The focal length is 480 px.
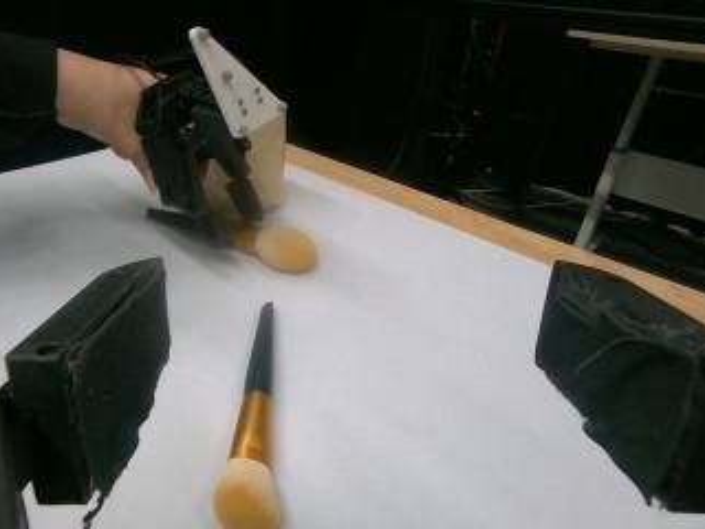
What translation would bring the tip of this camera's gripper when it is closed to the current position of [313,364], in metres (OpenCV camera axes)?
(-0.024, 0.061, 0.209)

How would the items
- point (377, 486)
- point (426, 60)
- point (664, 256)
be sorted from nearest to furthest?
point (377, 486)
point (426, 60)
point (664, 256)

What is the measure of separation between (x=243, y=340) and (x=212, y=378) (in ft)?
0.13

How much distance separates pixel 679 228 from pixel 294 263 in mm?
2081

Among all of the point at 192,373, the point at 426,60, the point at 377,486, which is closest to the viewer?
the point at 377,486

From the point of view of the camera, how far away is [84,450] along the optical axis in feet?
0.20

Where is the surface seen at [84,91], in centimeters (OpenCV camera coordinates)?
(-20.6, -13.4, 35.0)

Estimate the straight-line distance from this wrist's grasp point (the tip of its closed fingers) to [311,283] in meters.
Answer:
0.29

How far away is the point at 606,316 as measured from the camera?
0.08m

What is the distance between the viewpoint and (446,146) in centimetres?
198.6

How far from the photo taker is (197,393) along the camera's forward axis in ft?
0.95

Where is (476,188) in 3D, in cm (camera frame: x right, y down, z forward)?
(54.5, -33.7, 218.4)

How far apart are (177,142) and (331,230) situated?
187mm

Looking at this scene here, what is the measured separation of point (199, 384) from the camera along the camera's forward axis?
11.63 inches

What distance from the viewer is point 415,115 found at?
1.59 meters

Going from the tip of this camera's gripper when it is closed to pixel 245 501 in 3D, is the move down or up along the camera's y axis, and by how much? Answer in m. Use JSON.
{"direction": "down", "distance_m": 0.103}

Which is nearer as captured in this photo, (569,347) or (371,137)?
(569,347)

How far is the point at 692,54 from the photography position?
3.479 feet

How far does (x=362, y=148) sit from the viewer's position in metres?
1.52

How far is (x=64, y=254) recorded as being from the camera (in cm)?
39.9

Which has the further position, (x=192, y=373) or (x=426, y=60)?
(x=426, y=60)

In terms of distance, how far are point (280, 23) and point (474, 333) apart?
1320 mm

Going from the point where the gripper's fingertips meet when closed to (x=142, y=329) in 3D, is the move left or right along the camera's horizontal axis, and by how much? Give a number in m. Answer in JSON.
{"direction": "left", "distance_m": 0.033}

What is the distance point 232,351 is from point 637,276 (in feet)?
1.34

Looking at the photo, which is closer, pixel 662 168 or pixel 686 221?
pixel 662 168

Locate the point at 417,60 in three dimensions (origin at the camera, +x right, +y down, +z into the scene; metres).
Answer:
(0.192, -0.613, 1.462)

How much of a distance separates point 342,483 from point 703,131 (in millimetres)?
1899
